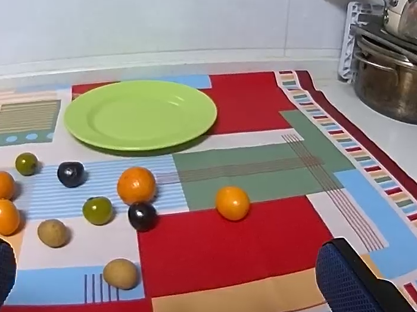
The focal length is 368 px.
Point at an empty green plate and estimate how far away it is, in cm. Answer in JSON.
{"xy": [140, 114], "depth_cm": 54.1}
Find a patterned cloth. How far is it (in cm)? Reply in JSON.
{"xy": [220, 257], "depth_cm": 30.7}
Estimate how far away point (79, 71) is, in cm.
61.3
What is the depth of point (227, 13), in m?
0.61
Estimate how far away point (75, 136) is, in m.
0.46
